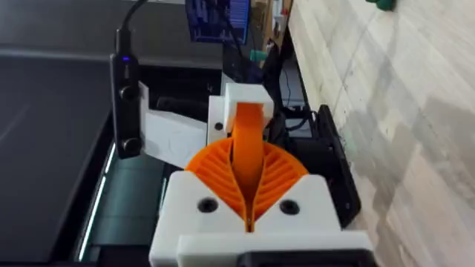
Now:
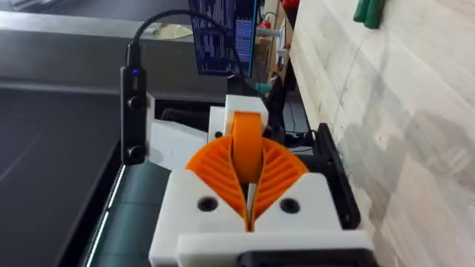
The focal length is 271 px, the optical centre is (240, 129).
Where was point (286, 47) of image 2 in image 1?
[283, 12]
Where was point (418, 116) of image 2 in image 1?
[430, 112]
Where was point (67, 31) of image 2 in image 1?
out of view
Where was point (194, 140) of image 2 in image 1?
[192, 131]
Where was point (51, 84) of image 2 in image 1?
[35, 49]
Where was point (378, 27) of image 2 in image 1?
[391, 9]
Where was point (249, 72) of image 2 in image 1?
[244, 38]
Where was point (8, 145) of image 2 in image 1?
out of view
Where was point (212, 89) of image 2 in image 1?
[205, 55]
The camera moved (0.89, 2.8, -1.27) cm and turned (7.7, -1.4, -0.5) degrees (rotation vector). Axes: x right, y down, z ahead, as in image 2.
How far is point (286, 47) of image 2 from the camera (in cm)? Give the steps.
Same point in image 1: (283, 12)
Lens distortion: small
Without the rotation = (283, 12) rotated by (-7.7, 1.4, 0.5) degrees = (288, 53)
Shift in y = 53 - 47 = 6 px, too small to triangulate
Depth ≈ 100.1 cm
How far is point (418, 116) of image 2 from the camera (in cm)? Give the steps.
Same point in image 1: (430, 112)
Lens distortion: small
Without the rotation = (430, 112) rotated by (-7.7, 1.4, 0.5) degrees = (440, 150)
Shift in y = 150 - 116 = 34 px
Pixels from centre = 150 - 129 = 21 px
Depth = (focal length · move down - pixels from centre · move ahead) / shift = (271 · 2.8 - 21 · (-1.27)) / 34 = (758.8 - (-26.67)) / 34 = 785.47 / 34 = 23.1 cm
